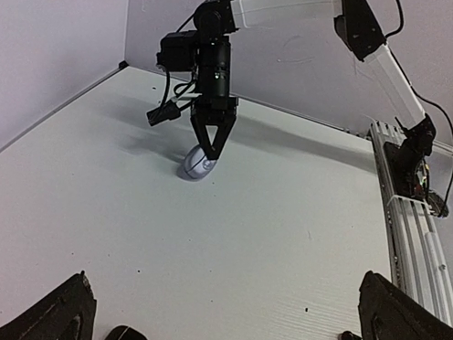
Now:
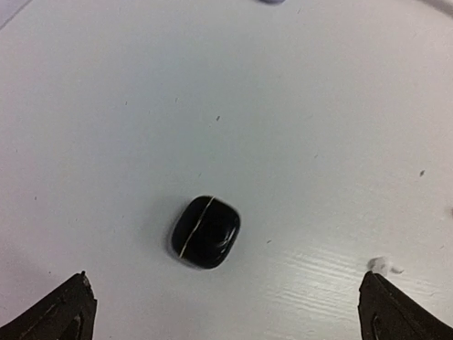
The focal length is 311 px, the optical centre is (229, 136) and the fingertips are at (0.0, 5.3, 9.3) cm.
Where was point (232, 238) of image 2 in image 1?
out of view
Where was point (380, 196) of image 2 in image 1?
[265, 329]
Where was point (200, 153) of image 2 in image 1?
[123, 295]
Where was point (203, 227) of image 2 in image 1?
out of view
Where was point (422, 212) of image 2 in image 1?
out of view
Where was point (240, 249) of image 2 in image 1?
out of view
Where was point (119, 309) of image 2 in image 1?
out of view
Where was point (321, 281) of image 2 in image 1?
out of view
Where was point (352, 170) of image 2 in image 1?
[241, 310]
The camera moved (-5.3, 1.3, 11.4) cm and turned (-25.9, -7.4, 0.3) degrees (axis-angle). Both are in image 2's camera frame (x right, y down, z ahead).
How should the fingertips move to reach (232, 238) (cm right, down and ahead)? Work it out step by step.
Same point in image 1: out of view, so can't triangulate
Estimated depth ≈ 22.2 cm
Right of the camera ≈ 0.3 cm
Down from the camera ≈ 7.6 cm
Offset = (right, down, depth) − fingertips = (0.3, 7.6, 22.2) − (0.0, 5.3, 9.3) = (0.3, 2.3, 12.9) cm
Between the fingers? no
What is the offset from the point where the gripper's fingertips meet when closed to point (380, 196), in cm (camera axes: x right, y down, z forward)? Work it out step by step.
Same point in image 1: (265, 329)
Lens distortion: too large to triangulate
Estimated depth ≈ 26.7 cm
Right of the camera ≈ 14.3 cm
Down from the camera ≈ 5.7 cm
Offset = (right, down, depth) − fingertips = (14.3, 5.7, 26.7) − (0.0, 5.3, 9.3) = (14.3, 0.4, 17.4) cm
Between the fingers? no
